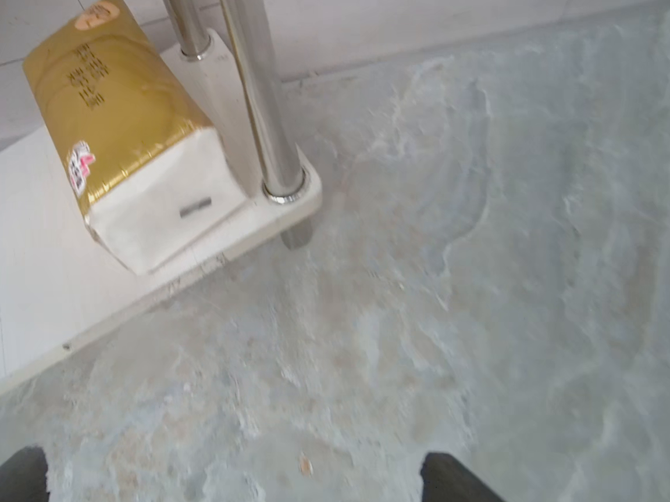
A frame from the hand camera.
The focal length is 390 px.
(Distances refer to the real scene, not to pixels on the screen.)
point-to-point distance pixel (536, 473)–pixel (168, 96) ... 27.1cm
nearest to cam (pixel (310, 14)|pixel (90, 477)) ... Pixel (90, 477)
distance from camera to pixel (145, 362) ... 27.5cm
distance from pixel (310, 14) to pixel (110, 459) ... 37.7cm
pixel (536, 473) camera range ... 24.7cm
